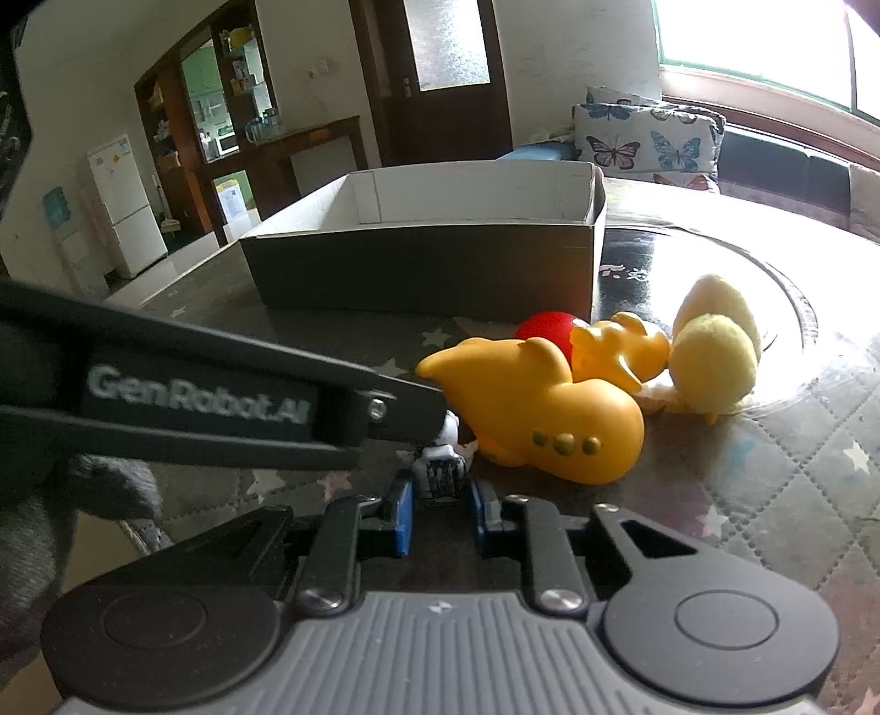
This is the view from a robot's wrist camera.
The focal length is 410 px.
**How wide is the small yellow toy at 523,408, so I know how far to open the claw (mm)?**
Best guess: 51 mm.

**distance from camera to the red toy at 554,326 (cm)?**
That's 21.2 cm.

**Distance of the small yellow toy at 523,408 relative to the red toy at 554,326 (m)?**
Straight line: 0.076 m.

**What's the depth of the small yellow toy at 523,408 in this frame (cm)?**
Roughly 15.5 cm from the viewpoint.

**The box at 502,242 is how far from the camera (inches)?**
The box at 502,242 sits about 9.1 in away.

